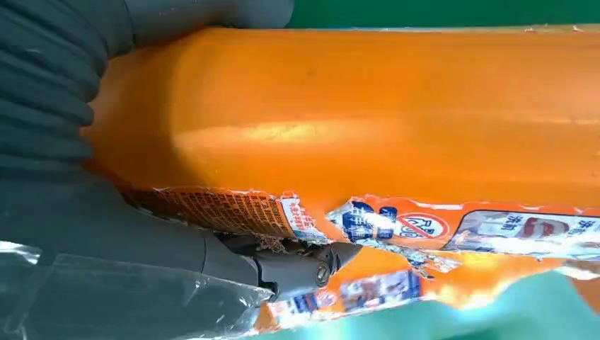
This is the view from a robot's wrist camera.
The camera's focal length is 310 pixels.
**Depth to the point seen at (395, 127), please. Answer in centimetres. Format: JSON**
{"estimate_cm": 7.6}

**What depth would a depth sensor at the camera report for point (416, 139) (centimetres)? Format: JSON**
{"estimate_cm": 7.6}

**Report the depth value at point (277, 132). Answer in centimetres. Format: JSON**
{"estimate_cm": 8.2}

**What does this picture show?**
A dark grey gripper is up against a shiny orange object with torn printed labels, above a green surface.

**I'd like the distance from the camera to point (294, 129). Answer in centimetres. Format: JSON**
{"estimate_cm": 8.1}

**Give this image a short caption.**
Gripper holding a shiny orange object

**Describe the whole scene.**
A close-up view shows a large, glossy orange object with printed labels along its lower side, some of them torn or ragged. Dark grey gripper parts, including a ribbed section and some clear plastic or tape, come in from the left. The background is green, darker at the top and paler at the bottom.

